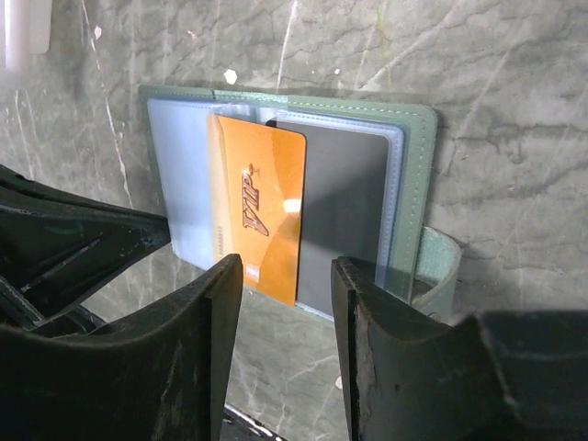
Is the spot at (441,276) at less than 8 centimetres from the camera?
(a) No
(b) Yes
a
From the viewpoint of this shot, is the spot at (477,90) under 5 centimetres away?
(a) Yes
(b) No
b
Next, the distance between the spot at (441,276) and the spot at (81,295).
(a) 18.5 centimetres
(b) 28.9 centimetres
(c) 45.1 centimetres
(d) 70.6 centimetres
a
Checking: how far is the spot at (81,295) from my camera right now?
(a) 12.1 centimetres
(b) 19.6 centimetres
b
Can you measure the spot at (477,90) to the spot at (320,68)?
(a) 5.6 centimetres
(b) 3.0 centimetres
a
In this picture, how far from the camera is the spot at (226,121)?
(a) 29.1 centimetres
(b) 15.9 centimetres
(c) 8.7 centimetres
b
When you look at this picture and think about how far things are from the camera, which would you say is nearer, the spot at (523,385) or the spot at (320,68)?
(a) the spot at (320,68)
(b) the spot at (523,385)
b
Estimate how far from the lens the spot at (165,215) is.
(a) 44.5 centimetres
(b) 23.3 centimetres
b
